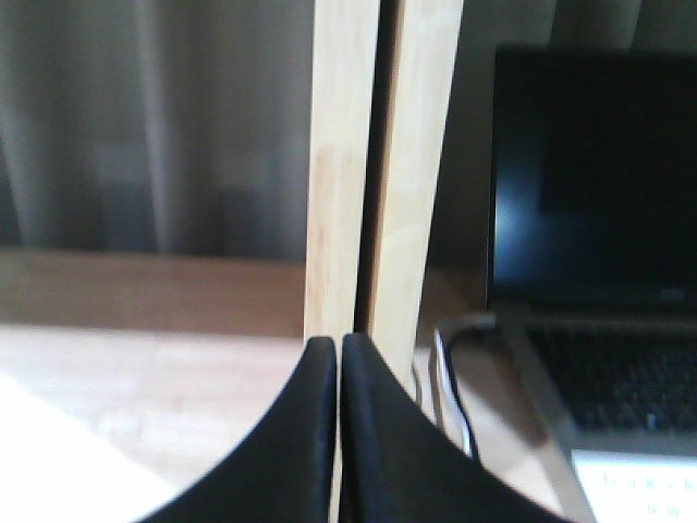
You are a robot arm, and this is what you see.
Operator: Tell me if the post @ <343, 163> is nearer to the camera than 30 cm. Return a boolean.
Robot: True
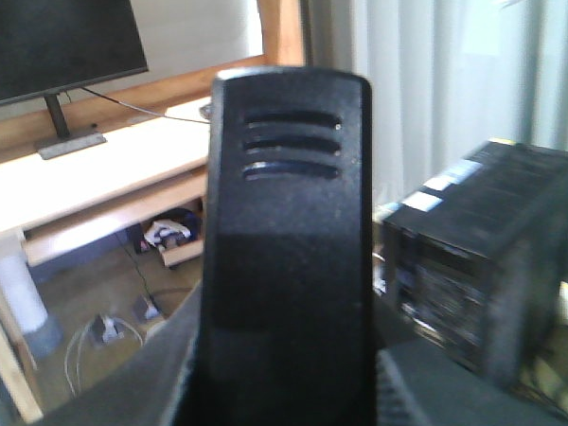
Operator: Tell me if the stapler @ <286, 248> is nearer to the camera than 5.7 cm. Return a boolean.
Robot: False
